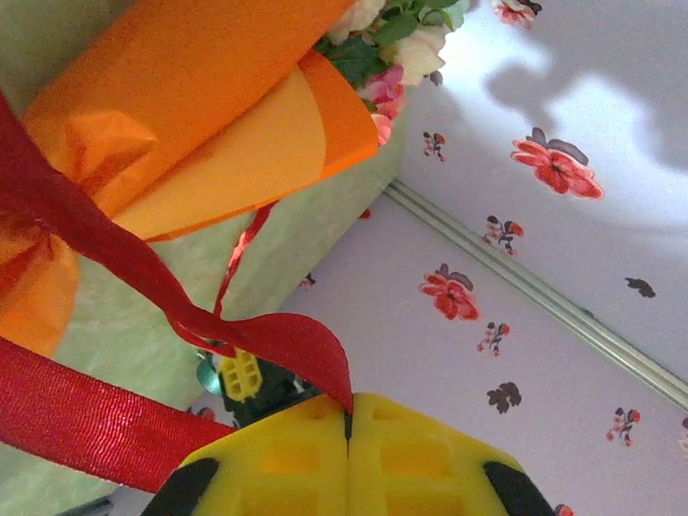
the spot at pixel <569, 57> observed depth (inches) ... 15.4
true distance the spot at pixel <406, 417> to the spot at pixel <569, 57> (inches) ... 16.9
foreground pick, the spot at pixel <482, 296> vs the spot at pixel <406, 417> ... spot at pixel <406, 417>
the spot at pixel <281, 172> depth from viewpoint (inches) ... 10.2
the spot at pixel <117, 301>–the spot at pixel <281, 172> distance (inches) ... 7.7
